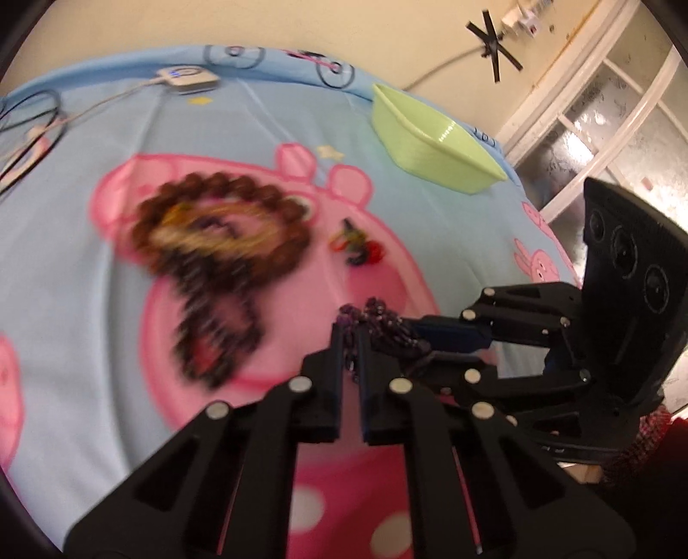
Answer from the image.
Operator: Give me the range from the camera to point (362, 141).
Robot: Approx. 10.8 in
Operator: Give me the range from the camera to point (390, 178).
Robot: Approx. 9.8 in
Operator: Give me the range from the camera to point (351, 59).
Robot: Approx. 13.3 in
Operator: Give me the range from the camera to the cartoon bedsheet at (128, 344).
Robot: Approx. 3.4 in
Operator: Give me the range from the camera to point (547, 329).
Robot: Approx. 4.6 in
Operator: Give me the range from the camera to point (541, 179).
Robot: Approx. 23.0 in
